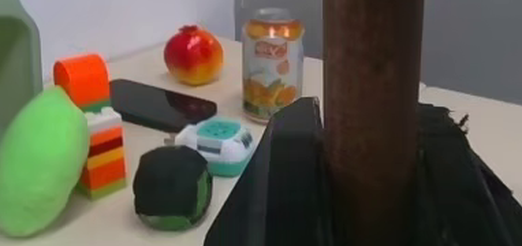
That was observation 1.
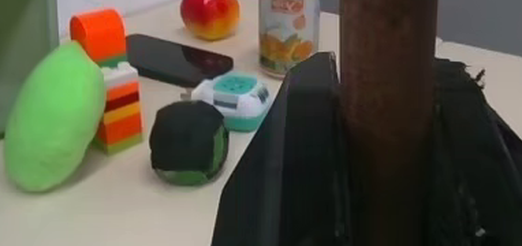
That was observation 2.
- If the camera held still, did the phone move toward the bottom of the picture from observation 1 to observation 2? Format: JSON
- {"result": "no"}
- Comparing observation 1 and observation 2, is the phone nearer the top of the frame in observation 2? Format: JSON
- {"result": "yes"}
